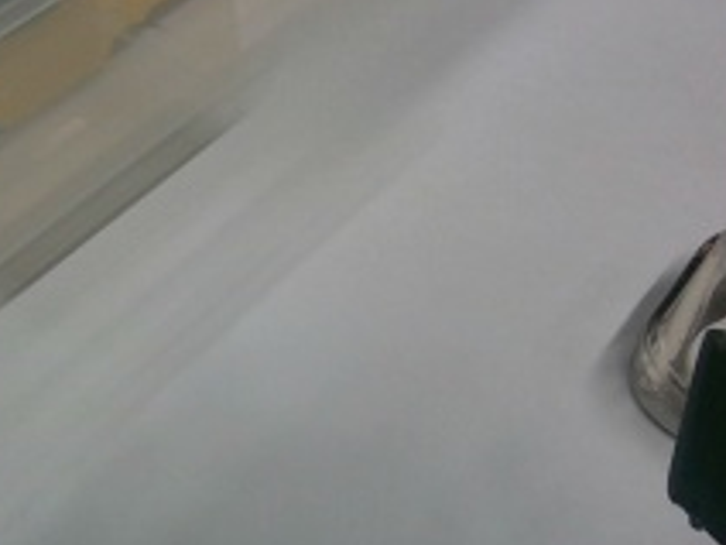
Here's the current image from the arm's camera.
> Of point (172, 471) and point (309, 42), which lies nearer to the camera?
point (172, 471)
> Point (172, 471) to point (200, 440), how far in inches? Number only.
0.4
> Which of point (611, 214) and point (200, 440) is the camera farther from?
point (611, 214)
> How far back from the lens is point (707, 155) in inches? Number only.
10.0
